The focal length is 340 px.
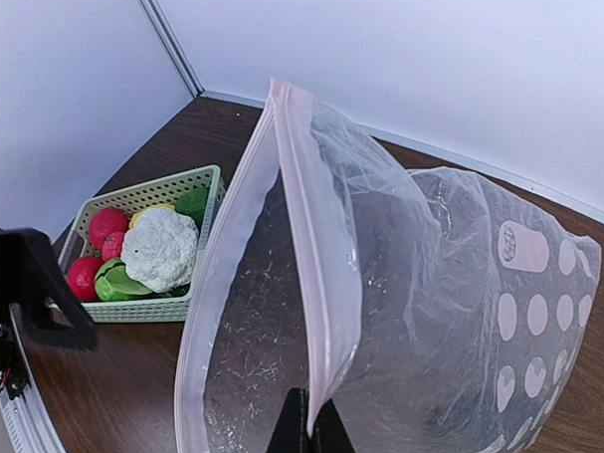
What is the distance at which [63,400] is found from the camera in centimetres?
39.7

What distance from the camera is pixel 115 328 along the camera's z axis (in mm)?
452

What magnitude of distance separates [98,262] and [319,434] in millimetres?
508

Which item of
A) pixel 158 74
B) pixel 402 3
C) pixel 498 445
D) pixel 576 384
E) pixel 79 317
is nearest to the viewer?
pixel 79 317

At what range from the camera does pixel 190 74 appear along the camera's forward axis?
793 millimetres

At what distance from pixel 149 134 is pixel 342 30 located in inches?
22.96

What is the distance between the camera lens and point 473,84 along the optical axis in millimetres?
373

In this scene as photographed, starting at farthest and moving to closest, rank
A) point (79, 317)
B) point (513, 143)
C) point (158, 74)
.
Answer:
point (158, 74) → point (513, 143) → point (79, 317)

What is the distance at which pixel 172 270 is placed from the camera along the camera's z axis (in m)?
0.381

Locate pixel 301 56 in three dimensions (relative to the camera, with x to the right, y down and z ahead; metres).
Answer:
(-0.003, -0.292, 0.531)

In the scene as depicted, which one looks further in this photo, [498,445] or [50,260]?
[498,445]

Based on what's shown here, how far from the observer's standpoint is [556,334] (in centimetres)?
27.5

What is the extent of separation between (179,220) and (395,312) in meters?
0.283

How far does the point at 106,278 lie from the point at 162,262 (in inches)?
4.22

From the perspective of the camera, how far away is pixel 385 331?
0.243m

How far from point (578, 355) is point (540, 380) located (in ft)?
0.218

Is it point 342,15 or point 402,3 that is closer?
point 402,3

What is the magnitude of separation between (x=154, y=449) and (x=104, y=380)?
0.137 m

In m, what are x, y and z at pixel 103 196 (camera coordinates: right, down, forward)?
(-0.340, -0.050, 0.511)

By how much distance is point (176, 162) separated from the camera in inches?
25.50

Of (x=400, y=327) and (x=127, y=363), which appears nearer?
(x=400, y=327)

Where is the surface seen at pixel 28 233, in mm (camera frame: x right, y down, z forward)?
(-157, 4, 150)

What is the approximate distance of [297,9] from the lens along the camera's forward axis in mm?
454
